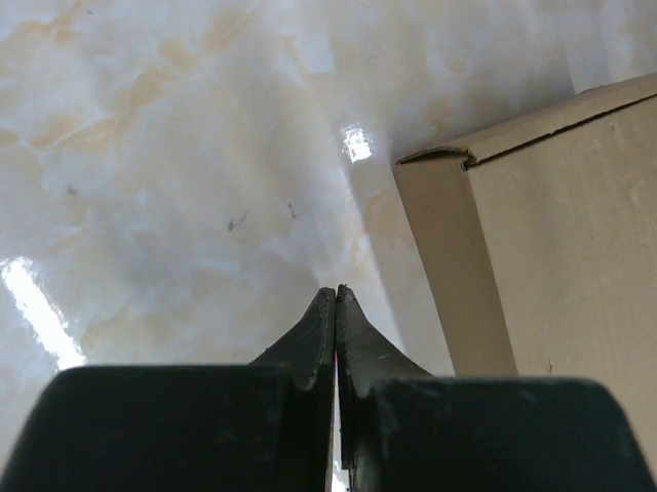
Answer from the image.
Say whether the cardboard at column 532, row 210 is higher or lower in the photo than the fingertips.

Higher.

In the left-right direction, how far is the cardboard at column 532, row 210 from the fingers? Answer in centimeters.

Right: 6.1cm.

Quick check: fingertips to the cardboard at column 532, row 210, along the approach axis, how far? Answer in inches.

0.3in.

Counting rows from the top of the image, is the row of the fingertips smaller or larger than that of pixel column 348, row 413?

Smaller.

